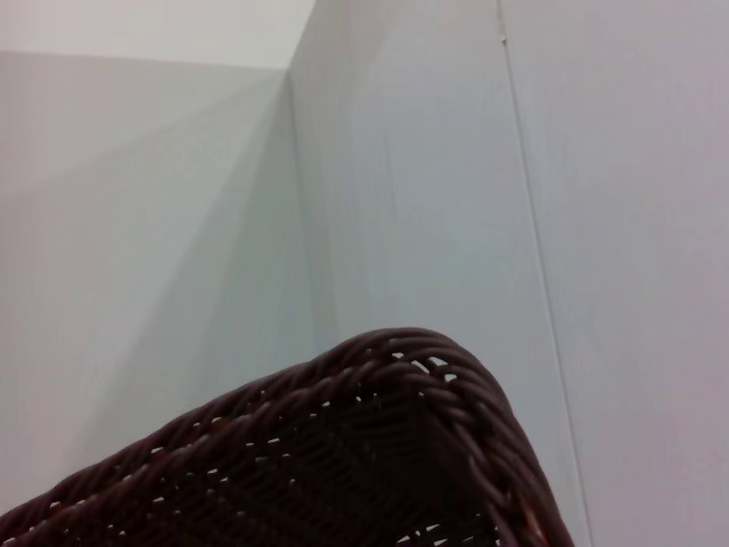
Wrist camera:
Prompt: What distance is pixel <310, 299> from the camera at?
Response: Depth: 138.4 centimetres.

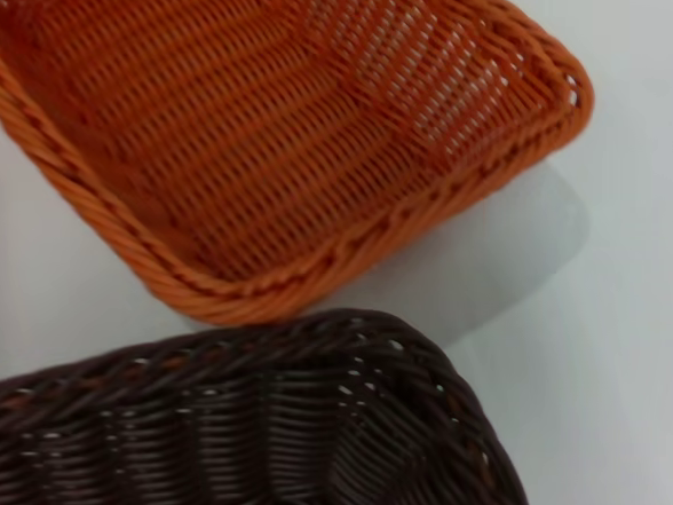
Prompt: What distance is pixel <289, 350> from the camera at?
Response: Depth: 21.3 centimetres.

